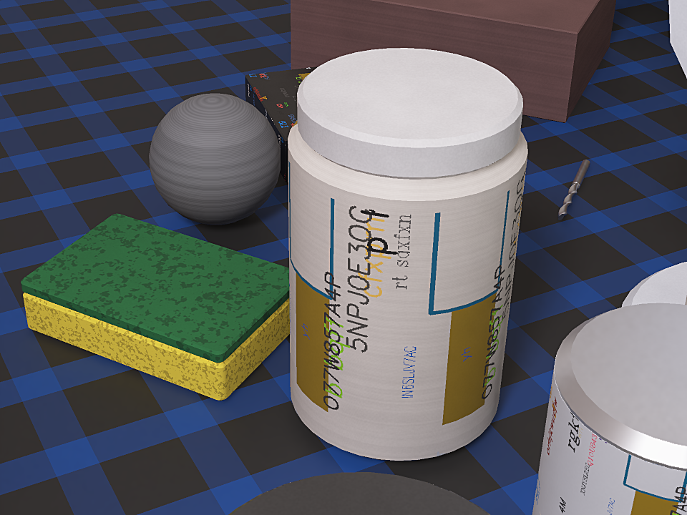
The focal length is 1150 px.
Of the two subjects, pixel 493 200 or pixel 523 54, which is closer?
pixel 493 200

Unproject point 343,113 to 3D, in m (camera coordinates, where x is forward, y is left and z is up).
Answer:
(0.390, 0.000, 0.049)

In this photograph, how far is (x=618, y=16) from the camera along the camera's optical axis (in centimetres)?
85.7

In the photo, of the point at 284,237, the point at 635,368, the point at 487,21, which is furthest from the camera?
the point at 487,21

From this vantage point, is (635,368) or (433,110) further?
(433,110)

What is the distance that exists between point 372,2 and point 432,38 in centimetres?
4.4

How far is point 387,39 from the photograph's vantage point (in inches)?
28.46

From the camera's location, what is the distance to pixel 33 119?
698mm

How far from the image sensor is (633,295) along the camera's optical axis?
0.490 meters

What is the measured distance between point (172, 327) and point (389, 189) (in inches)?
5.47

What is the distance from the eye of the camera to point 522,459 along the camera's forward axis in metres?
0.455

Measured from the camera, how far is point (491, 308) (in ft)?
1.386

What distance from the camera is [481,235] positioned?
1.306 ft

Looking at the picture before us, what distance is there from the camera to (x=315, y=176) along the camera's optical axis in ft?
1.291

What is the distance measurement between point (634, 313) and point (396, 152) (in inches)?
3.60

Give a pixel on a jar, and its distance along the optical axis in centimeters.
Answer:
(402, 249), 39.2 centimeters

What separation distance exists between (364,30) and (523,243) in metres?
0.208

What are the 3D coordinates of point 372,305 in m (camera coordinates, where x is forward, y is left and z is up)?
(0.407, -0.010, -0.017)
